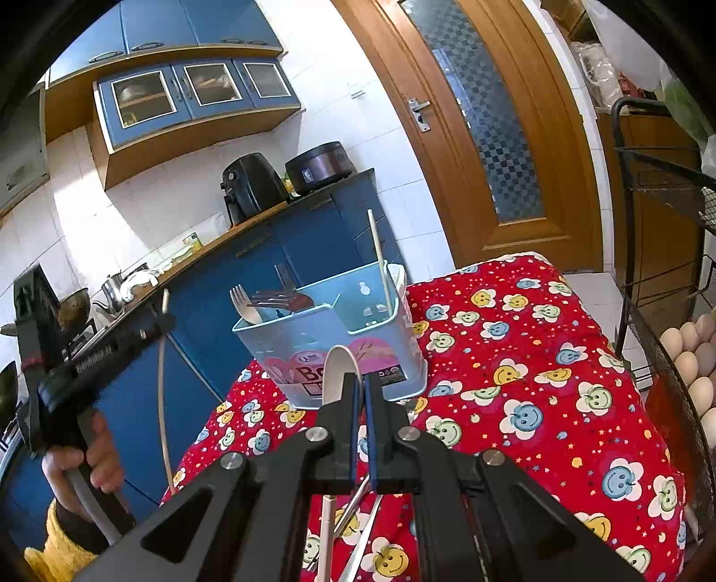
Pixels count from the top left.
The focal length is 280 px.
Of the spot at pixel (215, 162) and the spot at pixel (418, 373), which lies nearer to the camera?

the spot at pixel (418, 373)

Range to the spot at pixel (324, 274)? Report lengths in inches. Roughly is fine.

42 inches

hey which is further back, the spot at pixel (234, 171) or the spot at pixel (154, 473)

the spot at pixel (234, 171)

